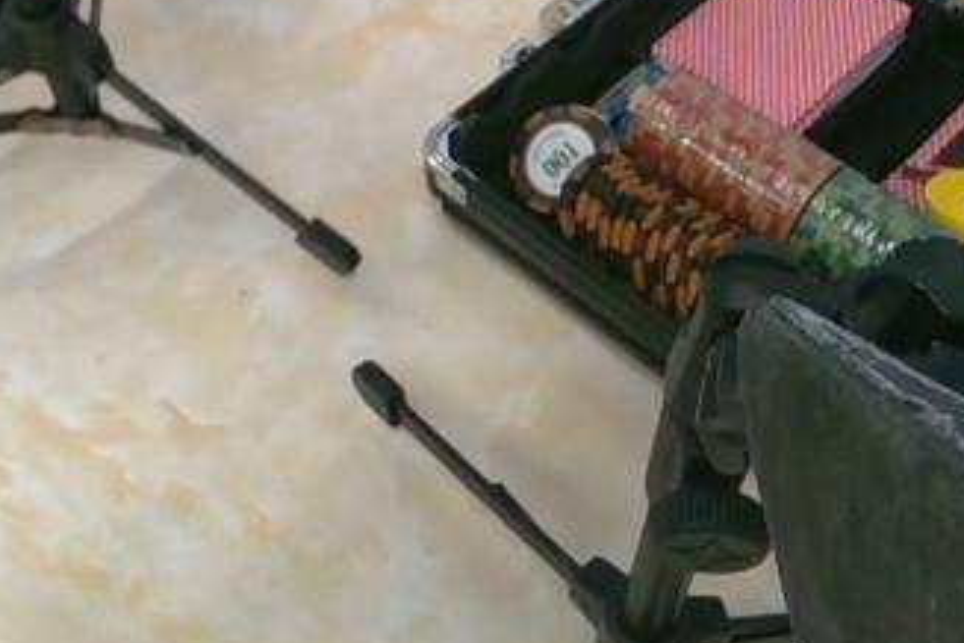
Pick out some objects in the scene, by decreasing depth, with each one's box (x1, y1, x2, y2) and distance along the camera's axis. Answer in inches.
- poker chip stack: [622, 68, 843, 239], 16.6 in
- poker chip stack: [557, 147, 746, 319], 16.2 in

